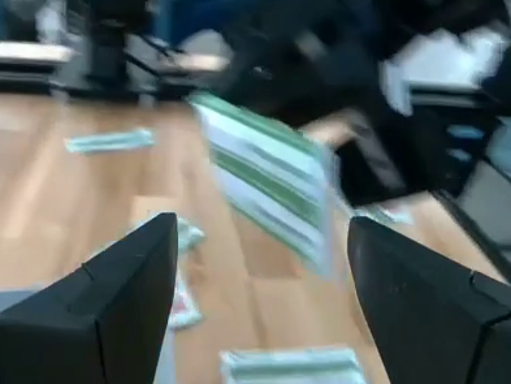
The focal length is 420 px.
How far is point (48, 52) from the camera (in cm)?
65.4
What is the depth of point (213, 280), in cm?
32.9
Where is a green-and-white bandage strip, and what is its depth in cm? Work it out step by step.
Pixel: (315, 371)
Edges: (221, 372), (362, 372)
Span in pixels = 362 - 221 = 141 px
Real span ≈ 9.4 cm
Distance = focal length * real span / span in pixels = 420 * 9.4 / 141 = 28.0 cm
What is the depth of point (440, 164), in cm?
20.5
